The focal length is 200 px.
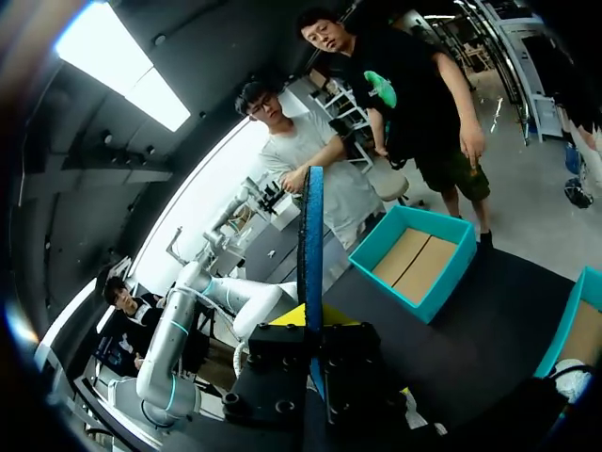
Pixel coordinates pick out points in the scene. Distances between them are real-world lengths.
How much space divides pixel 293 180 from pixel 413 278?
0.67 metres

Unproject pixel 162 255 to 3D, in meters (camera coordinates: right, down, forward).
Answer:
(-3.913, 0.607, 3.898)

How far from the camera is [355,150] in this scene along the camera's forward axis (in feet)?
12.42

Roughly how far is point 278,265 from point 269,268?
0.426 feet

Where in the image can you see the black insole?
[310, 235]

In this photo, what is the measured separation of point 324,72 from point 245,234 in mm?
4025

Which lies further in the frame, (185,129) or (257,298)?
(185,129)

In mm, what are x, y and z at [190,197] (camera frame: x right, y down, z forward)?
(-2940, -809, 3918)

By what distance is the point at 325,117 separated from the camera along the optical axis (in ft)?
14.28

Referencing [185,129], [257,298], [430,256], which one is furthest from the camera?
[185,129]

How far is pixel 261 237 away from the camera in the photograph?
2.38 m

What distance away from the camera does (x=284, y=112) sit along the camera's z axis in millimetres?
4211

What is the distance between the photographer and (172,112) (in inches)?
53.92

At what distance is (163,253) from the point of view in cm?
389.9

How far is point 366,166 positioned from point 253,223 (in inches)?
105.47

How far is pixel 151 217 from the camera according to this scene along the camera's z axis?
3.65 meters

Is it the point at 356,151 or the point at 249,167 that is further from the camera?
the point at 249,167

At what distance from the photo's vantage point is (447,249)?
0.60 metres
